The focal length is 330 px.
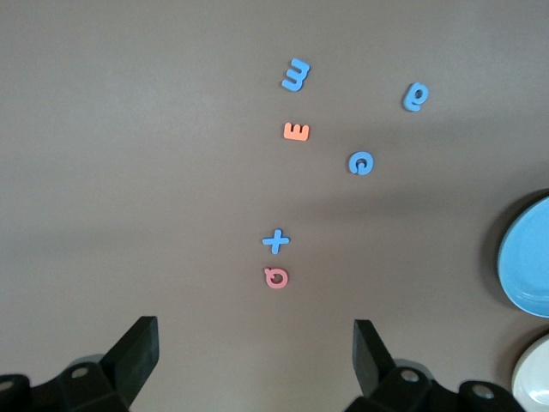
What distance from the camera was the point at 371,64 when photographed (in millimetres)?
426

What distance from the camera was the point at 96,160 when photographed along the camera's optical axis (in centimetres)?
45.9

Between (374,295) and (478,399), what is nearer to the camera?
(478,399)

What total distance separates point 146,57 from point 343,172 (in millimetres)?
299

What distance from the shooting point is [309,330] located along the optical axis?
0.53 metres

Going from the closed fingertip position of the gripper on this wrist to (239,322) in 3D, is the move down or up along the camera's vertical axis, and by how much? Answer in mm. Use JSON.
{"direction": "down", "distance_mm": 116}

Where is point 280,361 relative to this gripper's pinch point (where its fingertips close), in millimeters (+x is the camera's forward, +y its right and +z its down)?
(380, 15, 188)

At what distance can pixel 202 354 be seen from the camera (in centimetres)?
54.2

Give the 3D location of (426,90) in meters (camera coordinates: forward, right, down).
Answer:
(0.426, 0.193, -0.154)

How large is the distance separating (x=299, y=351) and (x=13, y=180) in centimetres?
49.8

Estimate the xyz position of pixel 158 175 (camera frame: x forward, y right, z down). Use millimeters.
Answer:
(464, -166, -48)

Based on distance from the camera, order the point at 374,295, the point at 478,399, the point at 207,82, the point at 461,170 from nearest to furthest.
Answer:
the point at 478,399
the point at 207,82
the point at 461,170
the point at 374,295

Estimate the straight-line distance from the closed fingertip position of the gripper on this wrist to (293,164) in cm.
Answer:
32.2

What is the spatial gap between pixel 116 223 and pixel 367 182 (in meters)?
0.37

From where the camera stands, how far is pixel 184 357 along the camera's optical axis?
1.783 feet

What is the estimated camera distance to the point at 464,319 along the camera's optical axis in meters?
0.52

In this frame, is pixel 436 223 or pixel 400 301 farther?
pixel 400 301

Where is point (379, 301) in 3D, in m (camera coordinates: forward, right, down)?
(0.514, 0.159, 0.143)

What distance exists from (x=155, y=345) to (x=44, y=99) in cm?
43.6

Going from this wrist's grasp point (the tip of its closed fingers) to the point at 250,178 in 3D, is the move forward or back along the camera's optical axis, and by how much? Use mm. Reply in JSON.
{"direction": "forward", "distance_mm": 301}

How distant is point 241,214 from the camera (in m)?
0.48

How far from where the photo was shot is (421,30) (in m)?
0.41

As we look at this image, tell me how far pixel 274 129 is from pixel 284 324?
300mm

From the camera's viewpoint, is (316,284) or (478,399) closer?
(478,399)

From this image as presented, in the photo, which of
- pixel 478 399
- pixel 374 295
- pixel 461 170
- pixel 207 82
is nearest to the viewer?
pixel 478 399

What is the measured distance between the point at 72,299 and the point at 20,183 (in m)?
0.19

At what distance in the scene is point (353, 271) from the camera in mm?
501
